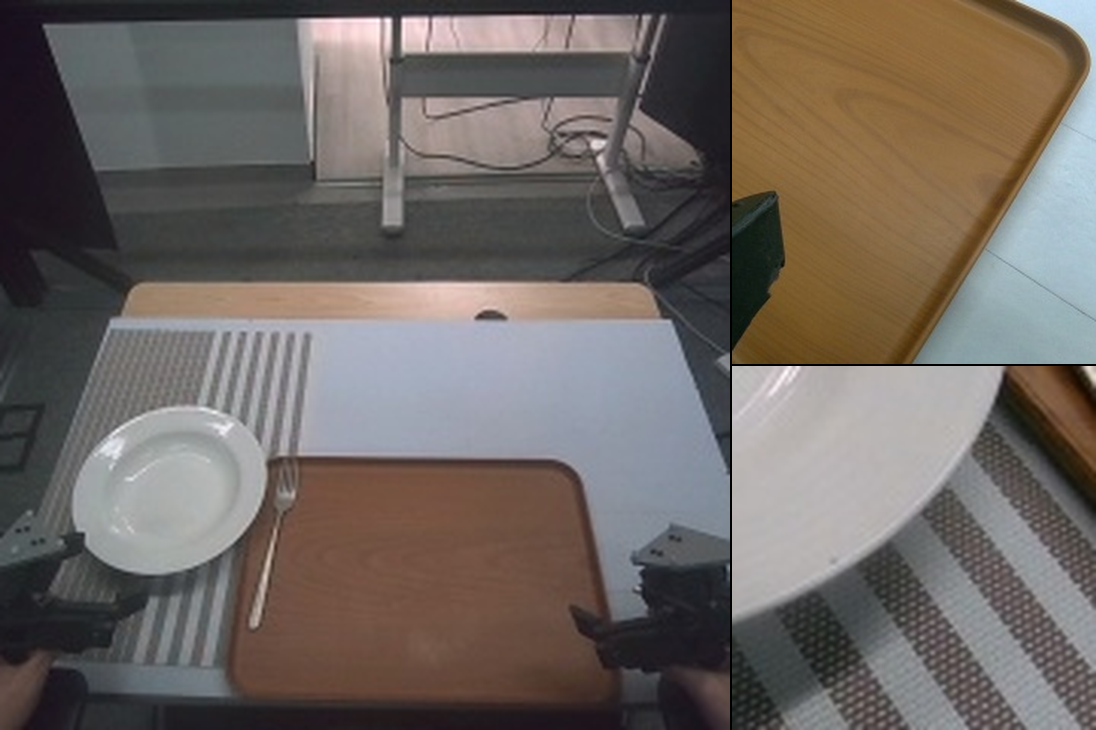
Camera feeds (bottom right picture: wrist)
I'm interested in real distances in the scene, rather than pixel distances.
Distance, pixel <914, 570> to pixel <1090, 656>? Roughly is fine. Write numbers in words.
four centimetres
Distance, pixel <989, 608> to pixel <880, 521>? Roughly is fine. Write numbers in words.
five centimetres
Distance, pixel <842, 585> to pixel <921, 552>? Roughly is fine. Write numbers in words.
two centimetres
How far is pixel <1090, 484> from where the picture was taken? Roughly is fine. Write numbers in words.
twenty-one centimetres
